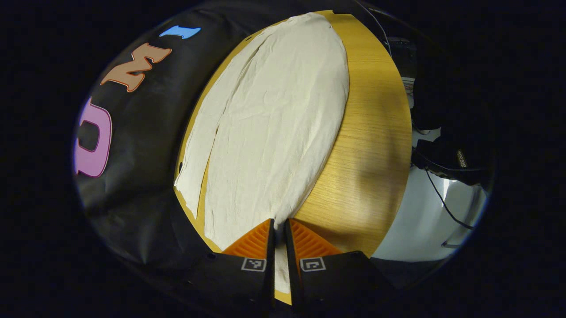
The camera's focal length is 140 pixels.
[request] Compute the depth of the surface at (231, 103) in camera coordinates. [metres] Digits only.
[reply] 0.270
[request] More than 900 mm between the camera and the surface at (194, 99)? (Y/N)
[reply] N
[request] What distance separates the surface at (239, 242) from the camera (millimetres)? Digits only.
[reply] 93
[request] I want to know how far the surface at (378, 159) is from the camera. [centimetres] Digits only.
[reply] 10.2
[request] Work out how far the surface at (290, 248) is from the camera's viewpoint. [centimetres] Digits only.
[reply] 8.7
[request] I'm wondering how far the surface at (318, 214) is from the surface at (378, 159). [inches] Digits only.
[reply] 3.2
